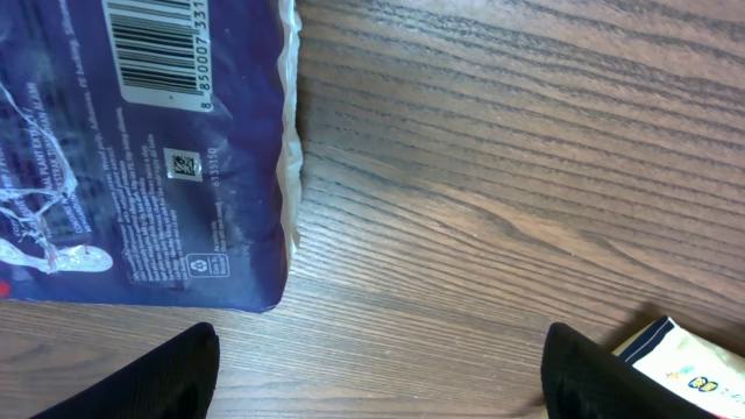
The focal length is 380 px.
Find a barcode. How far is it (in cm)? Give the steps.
Pixel: (158, 28)
Edges: (114, 55), (210, 55)
Size in the image = 210 − 114 = 96 px
Actual size ≈ 1.8 cm
Depth = focal length × actual size / size in the image = 380 × 1.8 / 96 = 7.1 cm
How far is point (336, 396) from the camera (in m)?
0.259
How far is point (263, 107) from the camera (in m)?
0.090
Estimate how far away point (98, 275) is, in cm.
10.6
